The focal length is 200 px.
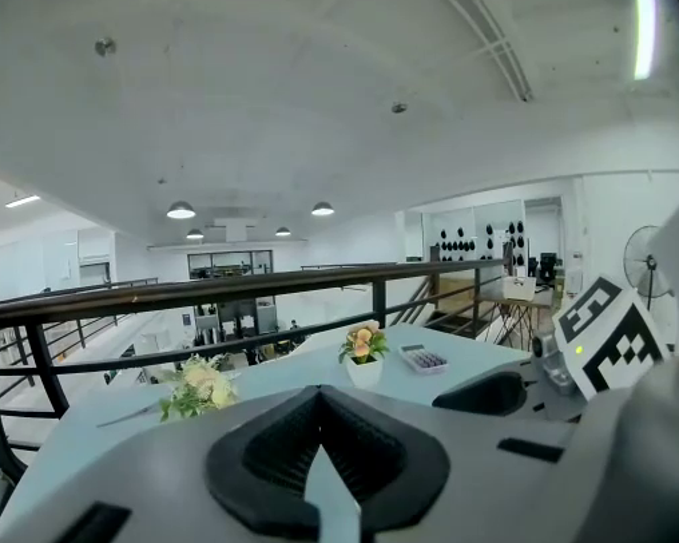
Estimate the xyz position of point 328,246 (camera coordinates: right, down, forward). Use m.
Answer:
(-0.351, -0.789, 6.392)

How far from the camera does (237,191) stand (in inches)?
184.37

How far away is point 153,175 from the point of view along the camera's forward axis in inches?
115.53

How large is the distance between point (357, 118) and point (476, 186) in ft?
7.301

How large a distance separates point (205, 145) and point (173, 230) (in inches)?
127.56

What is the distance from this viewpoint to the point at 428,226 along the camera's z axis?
504.2 centimetres

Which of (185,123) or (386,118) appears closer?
(185,123)

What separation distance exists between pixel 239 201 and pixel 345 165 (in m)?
3.066

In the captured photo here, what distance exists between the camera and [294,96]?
2.417 meters

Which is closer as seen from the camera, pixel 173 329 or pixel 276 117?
pixel 276 117

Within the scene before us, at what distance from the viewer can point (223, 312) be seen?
648.9cm

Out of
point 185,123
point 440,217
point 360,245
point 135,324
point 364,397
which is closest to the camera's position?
point 364,397

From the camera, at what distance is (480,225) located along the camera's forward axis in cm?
389.0

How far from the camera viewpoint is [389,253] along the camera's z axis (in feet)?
15.898

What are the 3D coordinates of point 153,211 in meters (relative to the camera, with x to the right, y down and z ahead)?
(-4.870, -1.681, 3.981)

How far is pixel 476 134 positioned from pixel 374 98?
166.0 cm

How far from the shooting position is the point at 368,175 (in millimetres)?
4476

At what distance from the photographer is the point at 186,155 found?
9.383 ft

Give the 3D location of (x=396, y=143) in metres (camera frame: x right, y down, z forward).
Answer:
(1.162, -2.523, 3.653)

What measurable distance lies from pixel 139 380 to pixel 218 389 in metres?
5.422

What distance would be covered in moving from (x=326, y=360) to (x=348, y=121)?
12.604 ft

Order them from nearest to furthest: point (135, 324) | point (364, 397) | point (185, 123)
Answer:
point (364, 397) < point (185, 123) < point (135, 324)

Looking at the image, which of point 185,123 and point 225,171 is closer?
point 185,123
